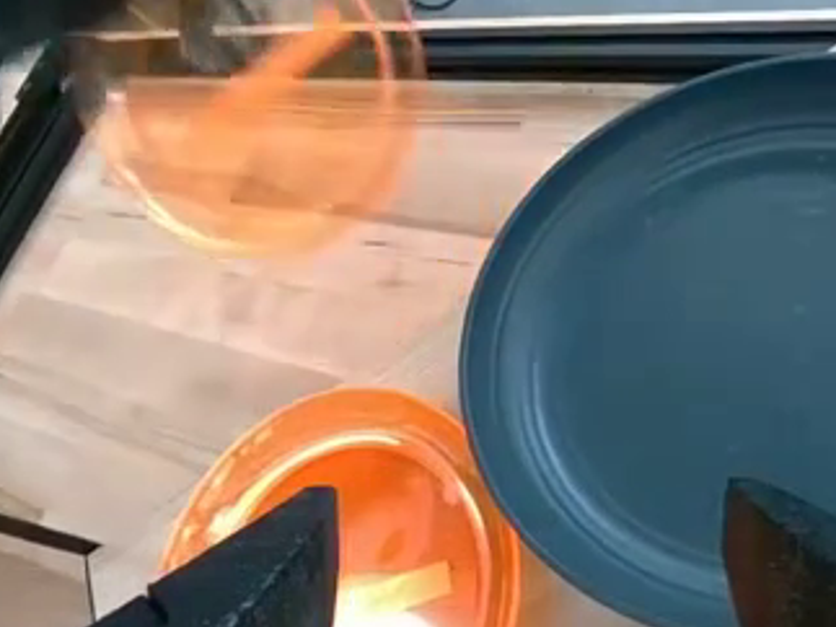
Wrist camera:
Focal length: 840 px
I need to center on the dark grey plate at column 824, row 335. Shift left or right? Right.
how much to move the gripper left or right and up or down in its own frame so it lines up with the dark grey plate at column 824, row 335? Right: 10.4 centimetres, down: 2.6 centimetres.
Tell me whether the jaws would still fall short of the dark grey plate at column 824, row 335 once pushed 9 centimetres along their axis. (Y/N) Y.
